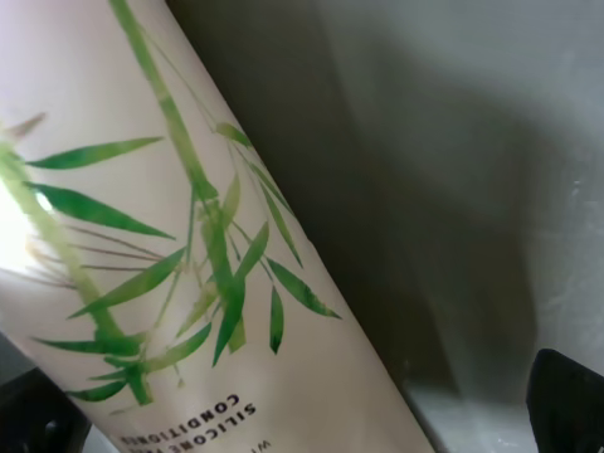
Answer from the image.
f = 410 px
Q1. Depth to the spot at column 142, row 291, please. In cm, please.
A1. 6.2

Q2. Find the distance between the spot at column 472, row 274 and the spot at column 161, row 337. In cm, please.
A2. 7.1

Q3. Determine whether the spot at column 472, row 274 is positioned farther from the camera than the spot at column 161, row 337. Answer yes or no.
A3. yes

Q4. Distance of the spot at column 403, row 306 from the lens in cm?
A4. 10.1

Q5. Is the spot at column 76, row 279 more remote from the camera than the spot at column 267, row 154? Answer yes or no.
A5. no

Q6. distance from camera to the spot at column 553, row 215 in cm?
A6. 9.0

